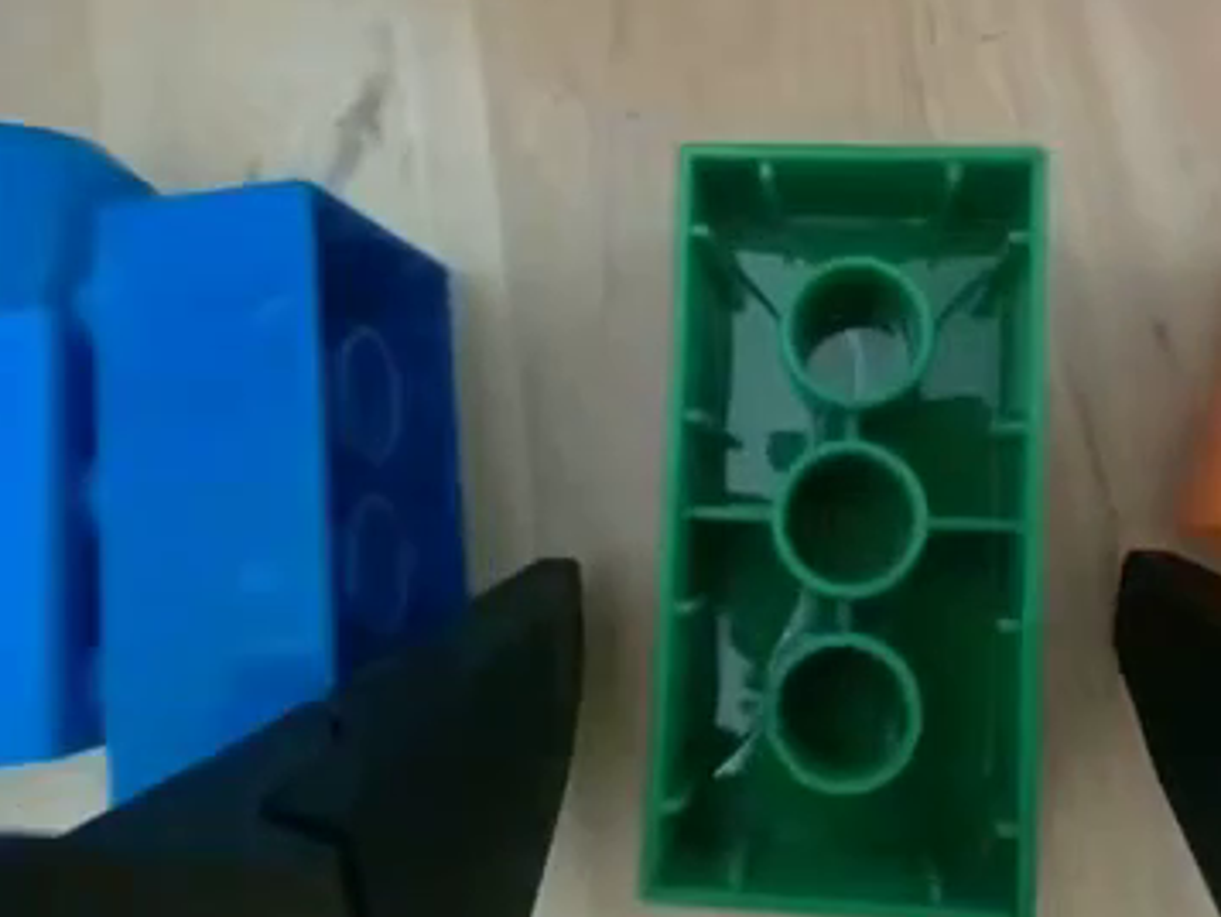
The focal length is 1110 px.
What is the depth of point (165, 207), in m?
0.09
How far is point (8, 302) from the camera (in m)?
0.10
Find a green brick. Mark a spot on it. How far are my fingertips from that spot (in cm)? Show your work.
Where the fingertips would meet: pixel (847, 591), depth ≈ 11.0 cm
Green brick: pixel (846, 682), depth ≈ 9.7 cm
Forward = object depth - fingertip depth = 9.7 - 11.0 = -1.3 cm
Right of the fingertips ≈ -0.1 cm
Down from the fingertips ≈ 0.6 cm
Distance = √(forward² + right² + down²) = √((-1.3)² + (-0.1)² + 0.6²) = 1.4 cm
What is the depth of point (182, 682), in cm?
8.6
